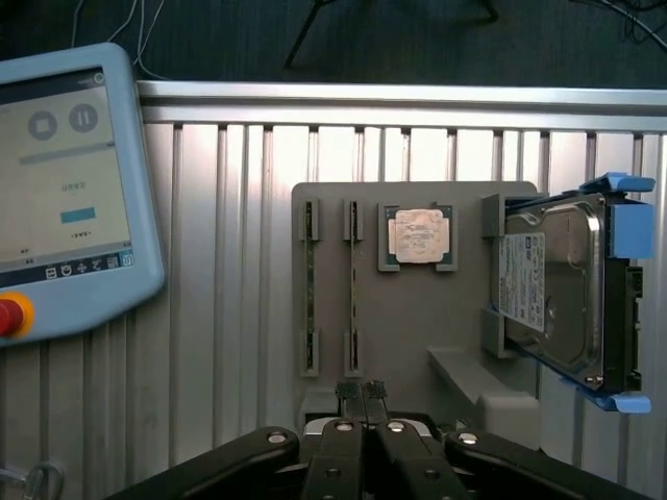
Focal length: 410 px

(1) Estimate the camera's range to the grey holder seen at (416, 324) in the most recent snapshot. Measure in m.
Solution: approx. 0.349 m
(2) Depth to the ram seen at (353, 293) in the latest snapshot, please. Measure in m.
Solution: approx. 0.339 m
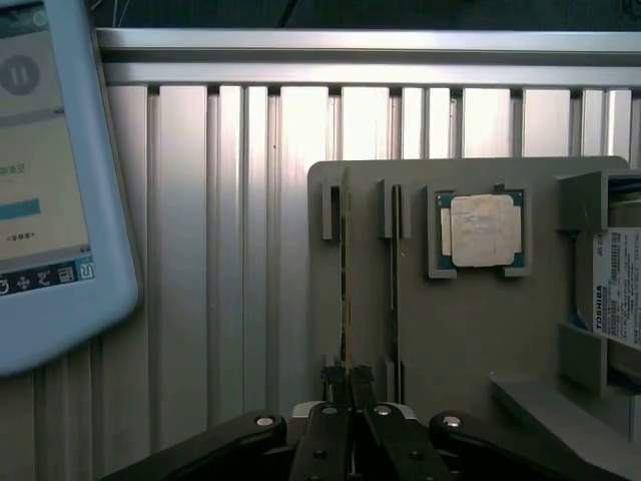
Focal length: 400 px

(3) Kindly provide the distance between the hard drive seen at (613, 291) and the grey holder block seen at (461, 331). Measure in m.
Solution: approx. 0.086 m
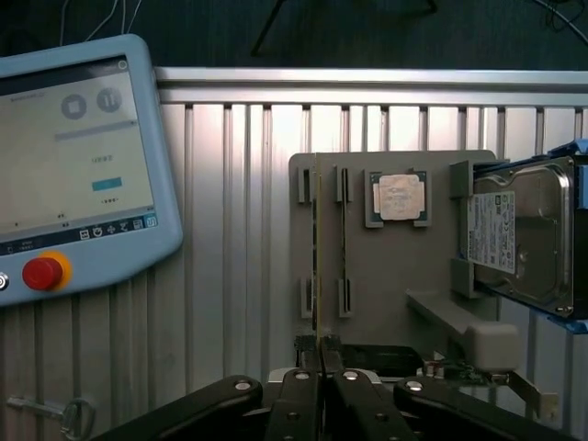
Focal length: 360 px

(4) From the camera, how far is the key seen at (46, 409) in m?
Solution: approx. 0.372 m
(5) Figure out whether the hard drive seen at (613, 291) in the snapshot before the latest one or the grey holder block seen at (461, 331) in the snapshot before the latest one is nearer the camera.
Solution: the hard drive
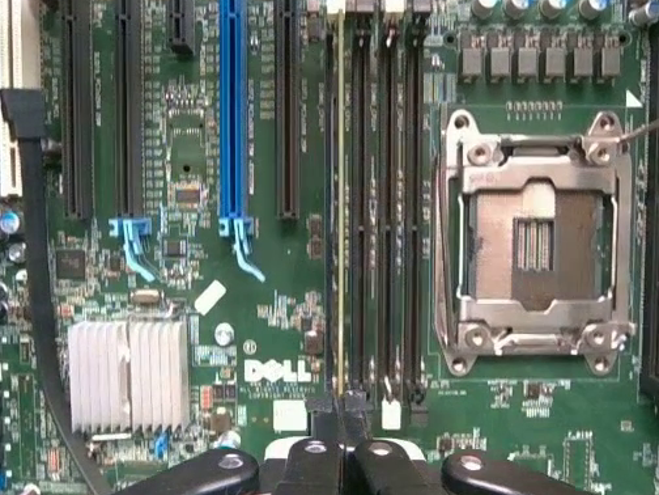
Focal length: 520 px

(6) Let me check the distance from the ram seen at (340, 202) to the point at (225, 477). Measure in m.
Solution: approx. 0.100 m
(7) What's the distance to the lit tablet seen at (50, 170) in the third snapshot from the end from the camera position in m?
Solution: approx. 0.228 m
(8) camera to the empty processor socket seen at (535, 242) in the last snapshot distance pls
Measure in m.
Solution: approx. 0.202 m
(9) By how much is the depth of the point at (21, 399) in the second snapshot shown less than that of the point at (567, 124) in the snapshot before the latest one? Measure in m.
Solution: 0.102 m
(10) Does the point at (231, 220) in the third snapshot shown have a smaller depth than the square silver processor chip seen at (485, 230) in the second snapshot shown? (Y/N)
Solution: N
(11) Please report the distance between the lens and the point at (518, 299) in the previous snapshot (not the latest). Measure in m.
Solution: approx. 0.267 m
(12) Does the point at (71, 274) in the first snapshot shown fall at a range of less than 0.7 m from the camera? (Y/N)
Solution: Y
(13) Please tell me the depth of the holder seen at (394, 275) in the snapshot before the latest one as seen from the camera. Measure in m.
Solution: approx. 0.363 m
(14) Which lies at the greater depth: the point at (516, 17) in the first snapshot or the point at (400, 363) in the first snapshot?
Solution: the point at (516, 17) in the first snapshot
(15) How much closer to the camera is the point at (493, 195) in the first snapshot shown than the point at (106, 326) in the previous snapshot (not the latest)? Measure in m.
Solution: 0.053 m
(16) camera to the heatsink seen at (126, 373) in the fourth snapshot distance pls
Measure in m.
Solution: approx. 0.194 m
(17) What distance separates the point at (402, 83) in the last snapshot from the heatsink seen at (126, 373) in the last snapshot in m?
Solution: approx. 0.153 m
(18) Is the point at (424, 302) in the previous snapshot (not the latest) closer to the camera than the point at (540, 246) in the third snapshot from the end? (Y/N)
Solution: N
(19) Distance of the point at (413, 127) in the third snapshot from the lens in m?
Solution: approx. 0.366 m
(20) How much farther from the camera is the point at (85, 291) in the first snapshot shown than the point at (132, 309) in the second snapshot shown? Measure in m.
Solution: 0.095 m
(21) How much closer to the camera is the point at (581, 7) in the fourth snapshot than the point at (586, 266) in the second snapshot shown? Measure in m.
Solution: 0.039 m
